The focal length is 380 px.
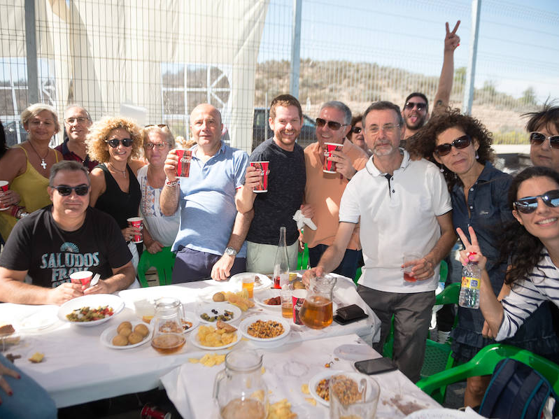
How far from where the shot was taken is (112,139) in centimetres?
330

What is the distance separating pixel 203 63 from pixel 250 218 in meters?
4.06

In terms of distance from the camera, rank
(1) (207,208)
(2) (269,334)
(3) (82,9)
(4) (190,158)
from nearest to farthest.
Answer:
(2) (269,334) < (4) (190,158) < (1) (207,208) < (3) (82,9)

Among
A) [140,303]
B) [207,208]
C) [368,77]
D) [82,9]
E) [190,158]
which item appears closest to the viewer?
[140,303]

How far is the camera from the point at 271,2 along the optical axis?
5975mm

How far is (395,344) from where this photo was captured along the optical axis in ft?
9.30

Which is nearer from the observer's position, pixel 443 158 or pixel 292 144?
pixel 443 158

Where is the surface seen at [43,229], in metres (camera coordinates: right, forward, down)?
(-1.65, 2.61, 0.14)

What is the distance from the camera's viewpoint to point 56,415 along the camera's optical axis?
1.67 meters

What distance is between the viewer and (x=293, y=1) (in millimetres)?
5618

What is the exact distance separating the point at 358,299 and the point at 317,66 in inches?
205

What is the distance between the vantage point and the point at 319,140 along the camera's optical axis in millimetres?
3515

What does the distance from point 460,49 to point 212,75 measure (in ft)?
15.7

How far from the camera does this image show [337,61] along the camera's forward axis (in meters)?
6.70

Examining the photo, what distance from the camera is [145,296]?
2.48m

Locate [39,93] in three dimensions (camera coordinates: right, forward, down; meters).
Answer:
(-3.07, 4.78, -1.48)

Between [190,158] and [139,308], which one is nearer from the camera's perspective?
[139,308]

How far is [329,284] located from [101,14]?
584cm

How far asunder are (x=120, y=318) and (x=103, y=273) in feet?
2.54

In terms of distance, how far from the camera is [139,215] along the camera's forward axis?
3.71 metres

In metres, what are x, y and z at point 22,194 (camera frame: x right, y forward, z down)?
(-2.39, 3.47, -0.14)

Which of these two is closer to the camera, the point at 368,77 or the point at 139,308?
the point at 139,308

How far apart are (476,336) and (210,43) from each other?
224 inches
